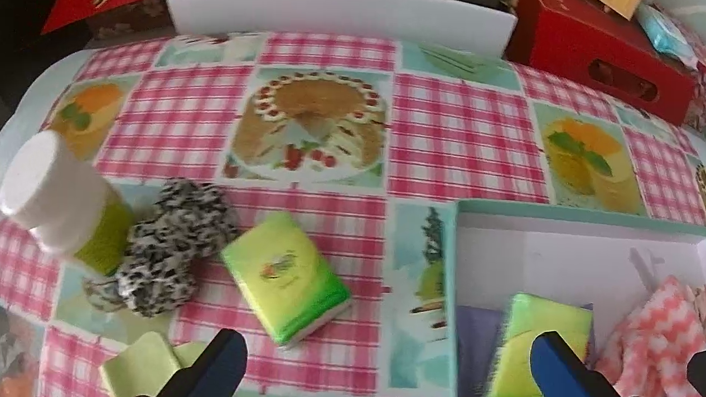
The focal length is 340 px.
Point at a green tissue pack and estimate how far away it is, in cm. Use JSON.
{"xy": [285, 280], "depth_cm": 17.0}
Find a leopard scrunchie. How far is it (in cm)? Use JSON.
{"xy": [174, 246], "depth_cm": 16.3}
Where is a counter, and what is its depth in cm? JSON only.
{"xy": [464, 118], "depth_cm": 26.4}
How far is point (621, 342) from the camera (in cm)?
17.7
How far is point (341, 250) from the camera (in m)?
0.207
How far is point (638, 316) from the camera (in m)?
0.182
